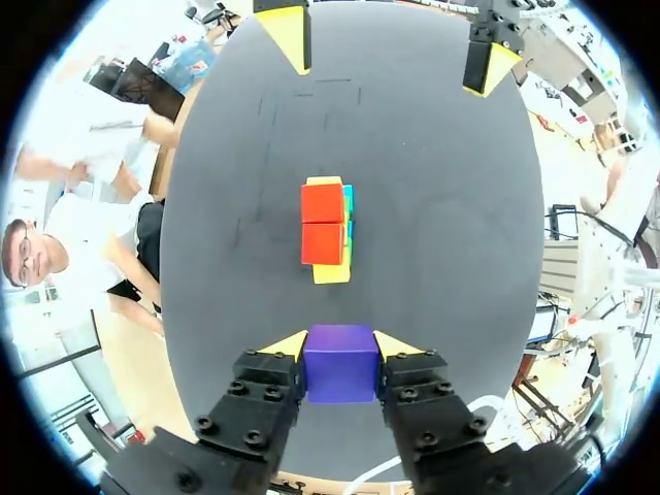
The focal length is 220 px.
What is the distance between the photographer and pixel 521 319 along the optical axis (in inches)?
10.03

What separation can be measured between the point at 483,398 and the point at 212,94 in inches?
30.51

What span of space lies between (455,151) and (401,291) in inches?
8.63

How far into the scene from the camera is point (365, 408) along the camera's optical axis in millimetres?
278

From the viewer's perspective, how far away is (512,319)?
0.257m

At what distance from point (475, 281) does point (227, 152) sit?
0.425 metres

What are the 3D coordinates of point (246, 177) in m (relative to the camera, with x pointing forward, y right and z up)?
(0.286, -0.137, 0.109)

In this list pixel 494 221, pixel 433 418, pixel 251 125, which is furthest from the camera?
pixel 251 125

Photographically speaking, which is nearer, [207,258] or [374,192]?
[374,192]

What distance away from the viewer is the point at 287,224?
11.13 inches

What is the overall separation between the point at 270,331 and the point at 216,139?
32.6 cm

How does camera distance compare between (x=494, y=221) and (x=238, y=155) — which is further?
(x=238, y=155)

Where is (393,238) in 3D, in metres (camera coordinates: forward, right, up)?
(0.272, 0.068, 0.017)

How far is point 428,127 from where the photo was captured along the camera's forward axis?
26.5 centimetres

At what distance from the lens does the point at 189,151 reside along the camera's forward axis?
29.5cm

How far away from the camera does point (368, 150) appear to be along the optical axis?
0.273m

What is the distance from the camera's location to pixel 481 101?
253mm
